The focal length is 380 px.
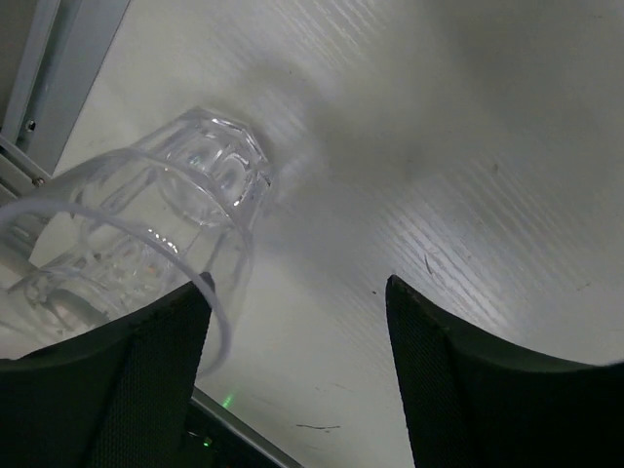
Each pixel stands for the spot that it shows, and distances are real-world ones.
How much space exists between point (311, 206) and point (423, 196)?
0.05 m

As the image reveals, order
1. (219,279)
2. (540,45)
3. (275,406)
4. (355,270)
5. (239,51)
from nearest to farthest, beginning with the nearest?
1. (540,45)
2. (239,51)
3. (355,270)
4. (219,279)
5. (275,406)

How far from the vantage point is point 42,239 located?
269 millimetres

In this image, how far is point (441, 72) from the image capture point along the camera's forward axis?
140 millimetres

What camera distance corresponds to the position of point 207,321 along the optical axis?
14.3 centimetres

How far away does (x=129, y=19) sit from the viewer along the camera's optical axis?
0.16 metres

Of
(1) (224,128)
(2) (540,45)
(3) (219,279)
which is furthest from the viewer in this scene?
(3) (219,279)

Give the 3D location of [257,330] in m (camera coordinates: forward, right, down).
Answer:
(0.259, -0.037, 0.062)

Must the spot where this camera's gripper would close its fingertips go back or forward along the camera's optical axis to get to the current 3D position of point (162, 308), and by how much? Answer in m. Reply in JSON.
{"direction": "back", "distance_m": 0.044}

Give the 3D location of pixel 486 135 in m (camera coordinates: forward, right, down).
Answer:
(0.147, 0.067, -0.040)

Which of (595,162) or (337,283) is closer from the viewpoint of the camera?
(595,162)

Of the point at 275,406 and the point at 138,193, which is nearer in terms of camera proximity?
the point at 138,193

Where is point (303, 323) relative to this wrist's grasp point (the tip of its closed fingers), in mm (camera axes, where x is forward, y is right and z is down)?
(91, 1, 37)

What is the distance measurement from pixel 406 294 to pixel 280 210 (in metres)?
0.09

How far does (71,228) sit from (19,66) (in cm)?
9.6

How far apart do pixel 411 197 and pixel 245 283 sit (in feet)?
0.38

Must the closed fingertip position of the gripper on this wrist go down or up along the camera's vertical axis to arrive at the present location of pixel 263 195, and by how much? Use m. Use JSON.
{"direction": "up", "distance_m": 0.038}

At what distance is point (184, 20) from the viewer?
0.15 m

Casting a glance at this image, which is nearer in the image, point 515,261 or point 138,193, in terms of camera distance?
point 515,261

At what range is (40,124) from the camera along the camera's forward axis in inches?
9.14

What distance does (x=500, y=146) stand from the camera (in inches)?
5.83

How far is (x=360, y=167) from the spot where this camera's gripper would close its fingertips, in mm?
59

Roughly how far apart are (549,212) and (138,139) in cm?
19.5

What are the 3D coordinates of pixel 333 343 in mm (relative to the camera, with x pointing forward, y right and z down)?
(244, 14, 68)

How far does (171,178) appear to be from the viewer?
197 mm

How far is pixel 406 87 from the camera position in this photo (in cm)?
14.6

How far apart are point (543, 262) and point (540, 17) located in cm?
10.0
